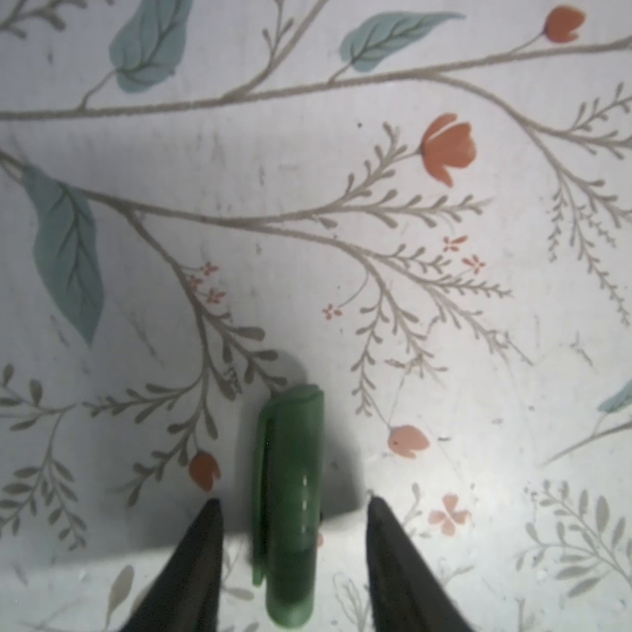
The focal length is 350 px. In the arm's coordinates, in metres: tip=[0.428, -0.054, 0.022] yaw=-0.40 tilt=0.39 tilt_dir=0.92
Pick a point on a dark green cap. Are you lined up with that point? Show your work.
Dark green cap: at (287, 465)
Going straight down, the gripper lands at: (292, 516)
Error right in the image ≈ -0.002 m
Error up in the image ≈ 0.018 m
Image right, in the arm's axes = (cos(yaw), sin(yaw)) = (cos(-0.40), sin(-0.40)) = (0.921, -0.389)
Image up, in the arm's axes = (-sin(yaw), cos(yaw)) = (0.389, 0.921)
Move = error right * image right + error up * image up = -0.002 * (0.921, -0.389) + 0.018 * (0.389, 0.921) = (0.005, 0.017) m
Target = tip + move = (0.428, -0.054) + (0.005, 0.017) = (0.433, -0.037) m
Length of the move = sqrt(0.005^2 + 0.017^2) = 0.018 m
Lined up (within 0.02 m)? 0.018 < 0.02, so yes
